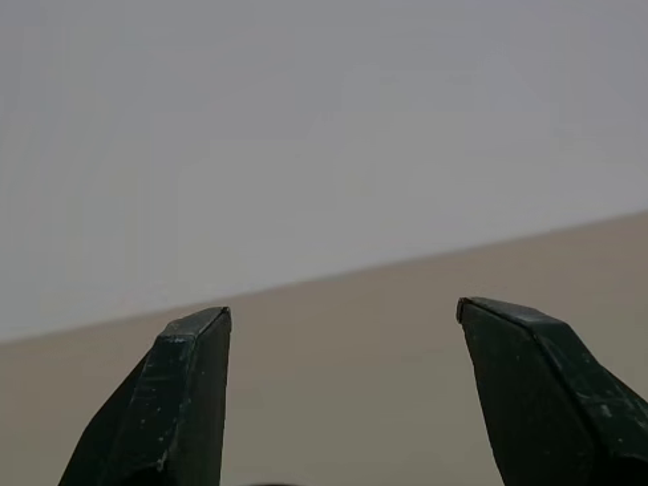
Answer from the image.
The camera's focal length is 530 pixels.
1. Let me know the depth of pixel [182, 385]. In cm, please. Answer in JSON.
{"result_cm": 7}
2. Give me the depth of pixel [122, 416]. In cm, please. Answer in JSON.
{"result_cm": 6}
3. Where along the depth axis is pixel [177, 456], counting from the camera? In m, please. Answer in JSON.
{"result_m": 0.06}
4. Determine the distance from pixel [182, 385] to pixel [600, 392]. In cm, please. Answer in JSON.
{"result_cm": 5}
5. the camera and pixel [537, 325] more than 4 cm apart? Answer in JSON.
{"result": true}
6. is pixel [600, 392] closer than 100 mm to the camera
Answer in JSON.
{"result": true}
